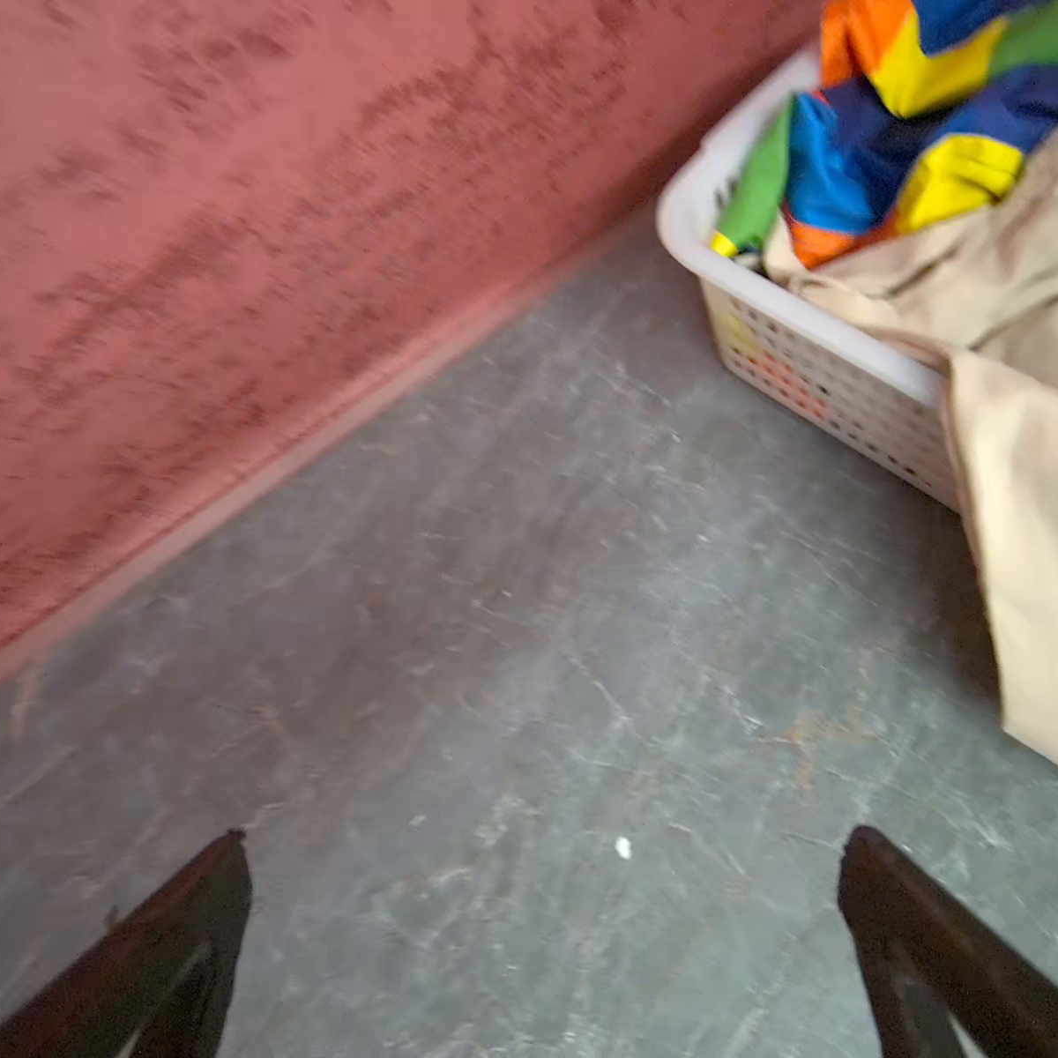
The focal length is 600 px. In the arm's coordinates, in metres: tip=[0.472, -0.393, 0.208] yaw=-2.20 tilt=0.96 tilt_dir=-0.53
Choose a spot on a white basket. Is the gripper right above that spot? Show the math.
White basket: at (803, 368)
Spot straight below the gripper: (598, 863)
Error right in the picture ≈ 0.112 m
Error up in the picture ≈ 0.199 m
Picture right, in the arm's axes = (cos(yaw), sin(yaw)) = (cos(-2.20), sin(-2.20)) = (-0.589, -0.808)
Picture up, in the arm's axes = (-sin(yaw), cos(yaw)) = (0.808, -0.589)
Move = error right · picture right + error up · picture up = 0.112 · (-0.589, -0.808) + 0.199 · (0.808, -0.589) = (0.095, -0.208) m
Target = tip + move = (0.472, -0.393) + (0.095, -0.208) = (0.567, -0.601) m
Distance to move = √(0.095² + (-0.208)²) = 0.229 m
Lined up (within 0.02 m)? 0.229 ≥ 0.02, so no
